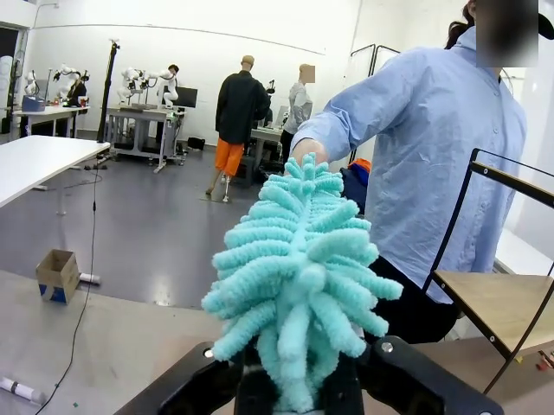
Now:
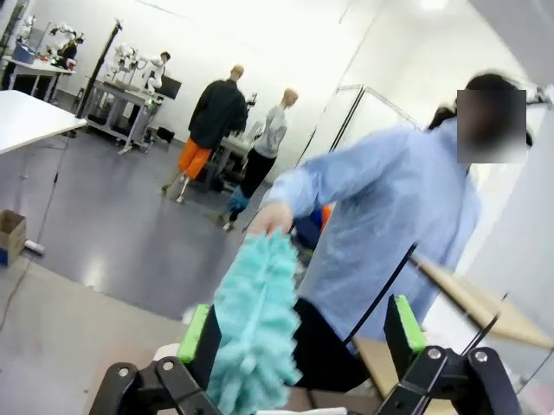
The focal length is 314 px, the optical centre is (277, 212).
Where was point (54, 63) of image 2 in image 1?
[66, 105]
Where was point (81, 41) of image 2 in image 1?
[87, 77]
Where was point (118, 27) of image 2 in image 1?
[115, 47]
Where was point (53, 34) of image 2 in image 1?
[57, 79]
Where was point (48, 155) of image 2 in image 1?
[84, 190]
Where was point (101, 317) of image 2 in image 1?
[171, 330]
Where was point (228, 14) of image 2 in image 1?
[222, 11]
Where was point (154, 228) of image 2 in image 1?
[207, 233]
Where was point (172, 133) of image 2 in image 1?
[202, 140]
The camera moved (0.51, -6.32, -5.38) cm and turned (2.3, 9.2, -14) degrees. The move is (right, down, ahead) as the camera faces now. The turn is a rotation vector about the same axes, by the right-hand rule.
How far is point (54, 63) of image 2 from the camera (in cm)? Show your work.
Same point in image 1: (66, 105)
Lens distortion: too large to triangulate
Depth ≈ 284.5 cm
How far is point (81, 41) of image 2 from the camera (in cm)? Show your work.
Same point in image 1: (87, 77)
Lens distortion: too large to triangulate
Depth ≈ 384.1 cm
